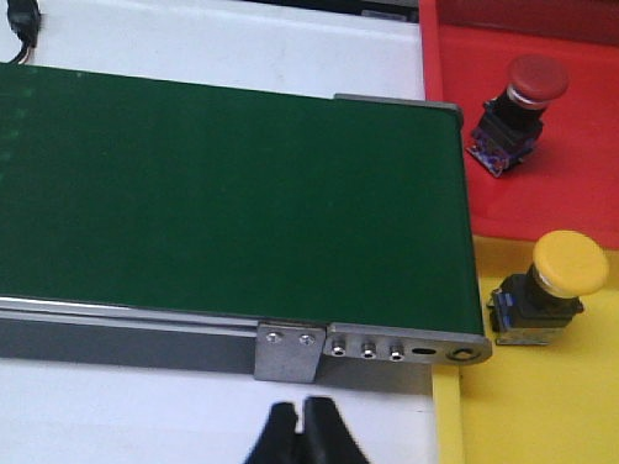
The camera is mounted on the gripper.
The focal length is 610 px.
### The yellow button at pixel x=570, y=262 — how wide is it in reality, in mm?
roughly 37 mm

